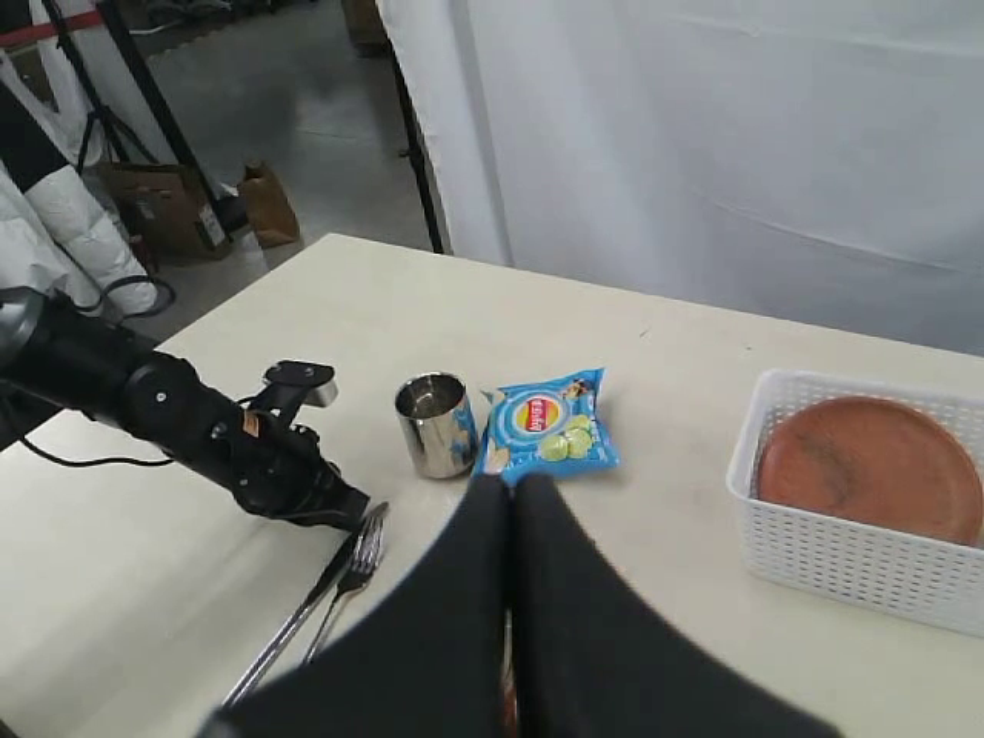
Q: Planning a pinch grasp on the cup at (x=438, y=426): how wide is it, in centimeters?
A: 7 centimeters
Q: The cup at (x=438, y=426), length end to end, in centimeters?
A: 10 centimeters
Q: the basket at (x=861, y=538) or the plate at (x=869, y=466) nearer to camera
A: The basket
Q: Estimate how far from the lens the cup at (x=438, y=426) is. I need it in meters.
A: 0.67 meters
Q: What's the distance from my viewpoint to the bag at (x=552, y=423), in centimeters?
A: 68 centimeters
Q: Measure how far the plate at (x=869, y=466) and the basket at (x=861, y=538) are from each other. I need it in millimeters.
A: 96 millimeters
